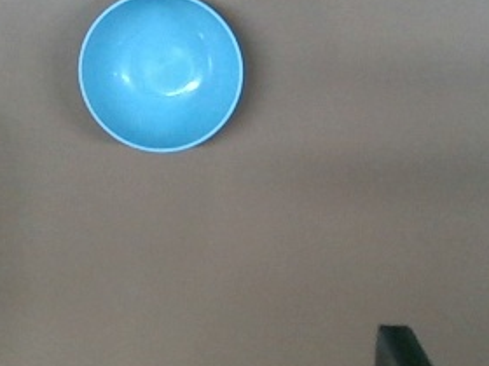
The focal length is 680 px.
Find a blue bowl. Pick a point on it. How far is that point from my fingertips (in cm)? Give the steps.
Where the fingertips would meet: at (177, 362), depth ≈ 16.4 cm
Blue bowl: at (158, 56), depth ≈ 59.8 cm
Forward = object depth − fingertip depth = 59.8 − 16.4 = 43.4 cm
Right of the fingertips ≈ -4.5 cm
Down from the fingertips ≈ -10.7 cm
Straight-line distance = √(forward² + right² + down²) = √(43.4² + (-4.5)² + (-10.7)²) = 44.9 cm
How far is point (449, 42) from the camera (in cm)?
60.2
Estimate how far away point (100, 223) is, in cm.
63.6
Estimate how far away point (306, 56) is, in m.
0.607
